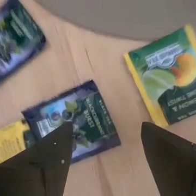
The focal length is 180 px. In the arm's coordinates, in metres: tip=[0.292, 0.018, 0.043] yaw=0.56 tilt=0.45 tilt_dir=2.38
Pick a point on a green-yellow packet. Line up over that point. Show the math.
Green-yellow packet: at (176, 73)
Spot straight below the gripper: (111, 123)
Gap right in the picture ≈ 0.058 m
Gap up in the picture ≈ 0.045 m
Picture right, in the arm's axes = (cos(yaw), sin(yaw)) = (cos(0.56), sin(0.56)) = (0.847, 0.531)
Picture up, in the arm's axes = (-sin(yaw), cos(yaw)) = (-0.531, 0.847)
Move = gap right × picture right + gap up × picture up = 0.058 × (0.847, 0.531) + 0.045 × (-0.531, 0.847) = (0.025, 0.069) m
Target = tip + move = (0.292, 0.018) + (0.025, 0.069) = (0.317, 0.087) m
Distance to move = √(0.025² + 0.069²) = 0.073 m
Lined up before the move (within 0.02 m)? 0.073 ≥ 0.02, so no
